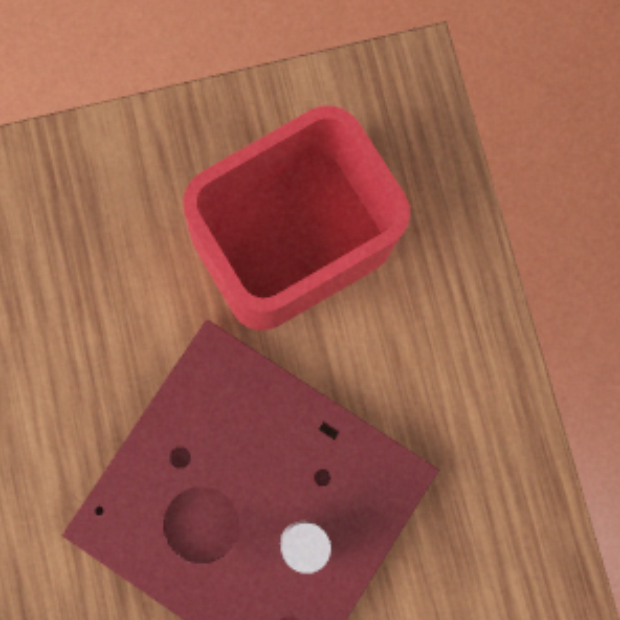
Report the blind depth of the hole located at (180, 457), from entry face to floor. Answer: about 0.2 inches
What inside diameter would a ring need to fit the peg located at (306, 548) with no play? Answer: about 0.9 inches
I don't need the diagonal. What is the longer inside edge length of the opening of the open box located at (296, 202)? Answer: about 3.3 inches
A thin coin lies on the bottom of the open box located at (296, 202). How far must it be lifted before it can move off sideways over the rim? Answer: about 2.1 inches
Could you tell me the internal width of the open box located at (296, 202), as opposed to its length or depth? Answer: about 2.5 inches
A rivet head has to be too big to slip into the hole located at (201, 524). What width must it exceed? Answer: about 1.5 inches
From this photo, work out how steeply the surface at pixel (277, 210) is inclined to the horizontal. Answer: about 0°
